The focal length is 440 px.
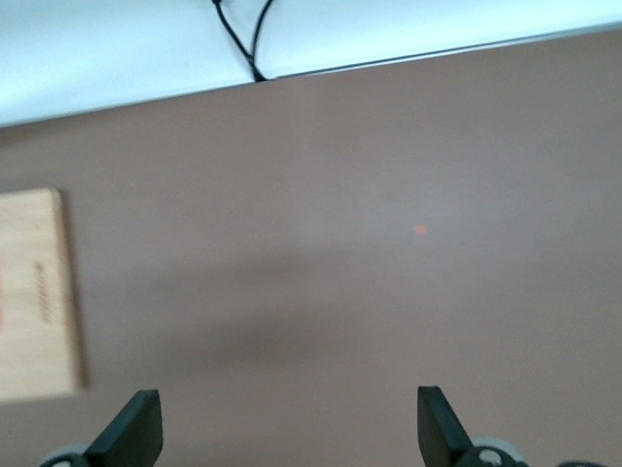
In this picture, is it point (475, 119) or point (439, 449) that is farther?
point (475, 119)

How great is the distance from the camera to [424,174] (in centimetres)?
48.3

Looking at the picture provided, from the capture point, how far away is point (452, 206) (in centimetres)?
48.0

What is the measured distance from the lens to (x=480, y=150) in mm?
478

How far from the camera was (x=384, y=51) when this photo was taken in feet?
1.603

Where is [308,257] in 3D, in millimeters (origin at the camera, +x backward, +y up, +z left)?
(-492, -27, 2)

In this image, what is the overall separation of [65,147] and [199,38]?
0.205 m

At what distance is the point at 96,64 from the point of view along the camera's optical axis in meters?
0.518

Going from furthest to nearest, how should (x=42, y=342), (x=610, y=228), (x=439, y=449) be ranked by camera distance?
1. (x=42, y=342)
2. (x=610, y=228)
3. (x=439, y=449)

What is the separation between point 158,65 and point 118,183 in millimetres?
146

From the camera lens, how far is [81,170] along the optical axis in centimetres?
51.7

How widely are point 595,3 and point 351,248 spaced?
1.246 feet

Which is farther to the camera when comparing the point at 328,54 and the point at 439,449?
the point at 328,54

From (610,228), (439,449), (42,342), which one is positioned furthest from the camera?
(42,342)

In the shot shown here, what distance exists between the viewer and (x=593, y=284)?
1.524ft

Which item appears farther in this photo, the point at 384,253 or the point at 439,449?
the point at 384,253

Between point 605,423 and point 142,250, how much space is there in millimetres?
550

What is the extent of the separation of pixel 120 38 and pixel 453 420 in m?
0.553

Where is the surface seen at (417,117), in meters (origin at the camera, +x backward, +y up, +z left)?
(-0.485, 0.130, -0.120)

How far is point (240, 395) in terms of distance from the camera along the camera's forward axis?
1.622 ft

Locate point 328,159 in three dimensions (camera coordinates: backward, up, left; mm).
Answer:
(-493, 84, -21)

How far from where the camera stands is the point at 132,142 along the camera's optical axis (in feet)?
1.683

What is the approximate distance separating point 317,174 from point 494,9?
269mm
